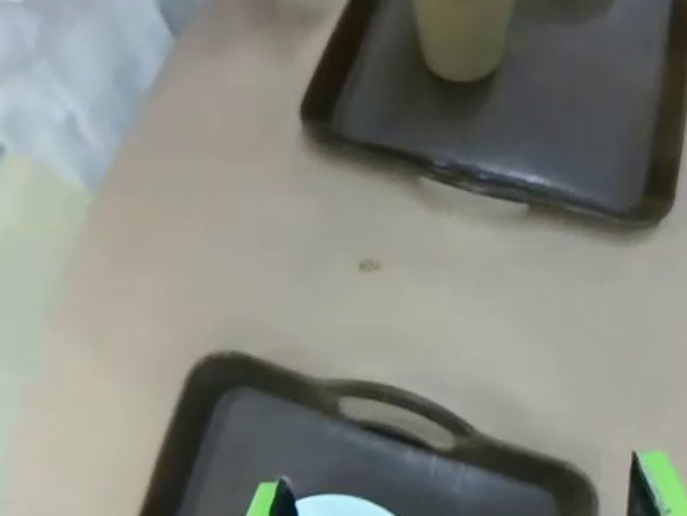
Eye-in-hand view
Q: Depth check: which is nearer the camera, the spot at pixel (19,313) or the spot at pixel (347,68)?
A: The spot at pixel (347,68), I think.
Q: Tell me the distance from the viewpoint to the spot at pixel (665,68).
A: The depth is 449 mm.
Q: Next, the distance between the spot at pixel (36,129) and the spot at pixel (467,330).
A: approx 479 mm
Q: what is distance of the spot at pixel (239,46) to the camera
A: It's roughly 516 mm from the lens.
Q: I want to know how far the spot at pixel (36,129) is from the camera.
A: That's 584 mm.
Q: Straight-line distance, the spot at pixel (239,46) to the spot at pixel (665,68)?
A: Estimated: 368 mm.
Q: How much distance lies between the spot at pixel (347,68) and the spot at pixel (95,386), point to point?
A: About 322 mm apart.
